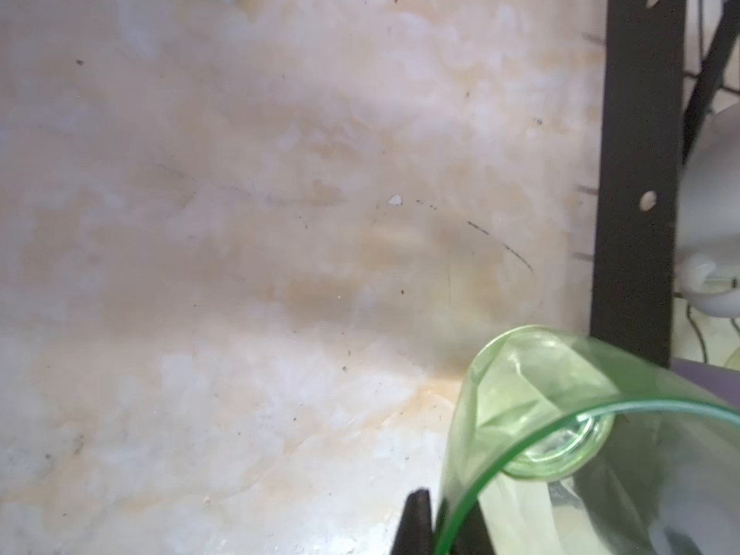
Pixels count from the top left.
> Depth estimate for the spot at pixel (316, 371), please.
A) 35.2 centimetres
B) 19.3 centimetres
B
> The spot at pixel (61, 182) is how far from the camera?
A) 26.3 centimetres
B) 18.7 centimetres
B
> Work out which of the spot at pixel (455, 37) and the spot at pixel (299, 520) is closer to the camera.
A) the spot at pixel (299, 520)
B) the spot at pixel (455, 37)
A
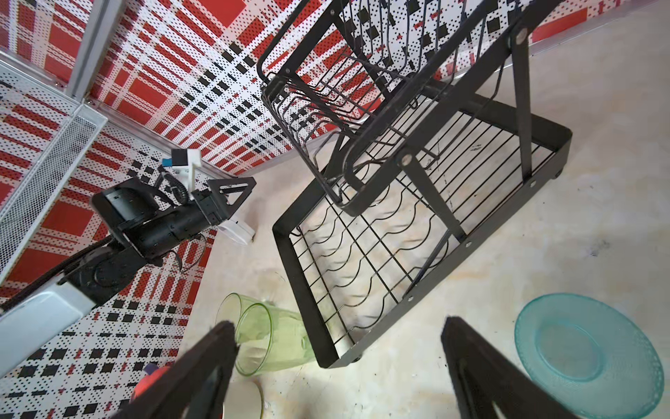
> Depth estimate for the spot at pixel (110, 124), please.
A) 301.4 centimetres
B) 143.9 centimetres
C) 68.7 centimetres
C
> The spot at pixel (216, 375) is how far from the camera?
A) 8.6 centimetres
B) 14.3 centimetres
A
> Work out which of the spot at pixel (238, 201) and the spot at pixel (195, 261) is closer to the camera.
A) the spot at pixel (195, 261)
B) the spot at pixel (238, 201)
B
